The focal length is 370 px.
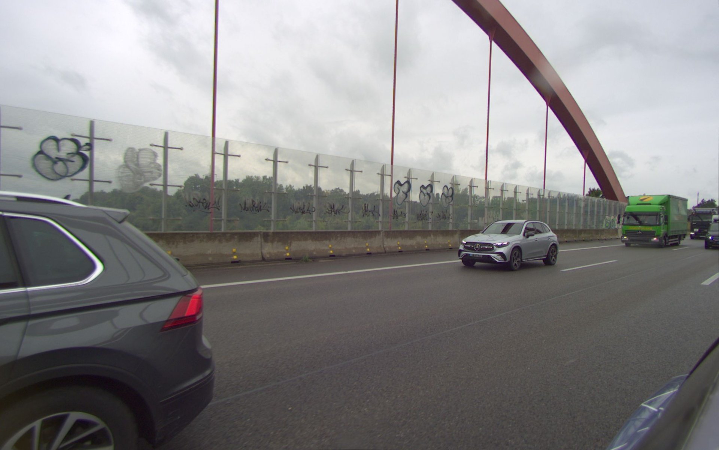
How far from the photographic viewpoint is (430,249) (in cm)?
1890

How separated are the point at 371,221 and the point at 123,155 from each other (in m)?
69.1

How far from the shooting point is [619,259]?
15944 millimetres

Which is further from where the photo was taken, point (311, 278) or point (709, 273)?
point (709, 273)

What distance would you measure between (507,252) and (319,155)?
842 centimetres

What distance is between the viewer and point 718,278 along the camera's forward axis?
10.3 m

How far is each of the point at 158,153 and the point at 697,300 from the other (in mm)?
14232

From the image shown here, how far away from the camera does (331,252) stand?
1482 centimetres

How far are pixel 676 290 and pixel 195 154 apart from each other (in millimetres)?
13777

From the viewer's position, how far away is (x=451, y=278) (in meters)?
10.00

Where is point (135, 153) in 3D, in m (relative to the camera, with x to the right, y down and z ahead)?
(-6.75, -1.99, 11.46)

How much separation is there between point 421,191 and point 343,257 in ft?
23.6

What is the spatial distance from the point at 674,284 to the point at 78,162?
16132 mm

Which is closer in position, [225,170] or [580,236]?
[225,170]

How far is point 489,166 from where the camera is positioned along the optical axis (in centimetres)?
2719

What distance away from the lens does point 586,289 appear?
8.50 metres

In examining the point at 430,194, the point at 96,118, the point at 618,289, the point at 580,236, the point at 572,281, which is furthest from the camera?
the point at 580,236

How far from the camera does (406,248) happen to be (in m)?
17.7

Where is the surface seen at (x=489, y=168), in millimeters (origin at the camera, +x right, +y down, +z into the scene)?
(9846, -3653, 27176)

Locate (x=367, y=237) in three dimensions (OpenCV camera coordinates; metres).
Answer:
(0.56, 0.72, 16.28)

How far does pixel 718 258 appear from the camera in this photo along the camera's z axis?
53.6ft

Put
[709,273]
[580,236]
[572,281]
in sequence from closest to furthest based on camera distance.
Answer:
[572,281] < [709,273] < [580,236]

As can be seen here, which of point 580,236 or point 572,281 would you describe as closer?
point 572,281
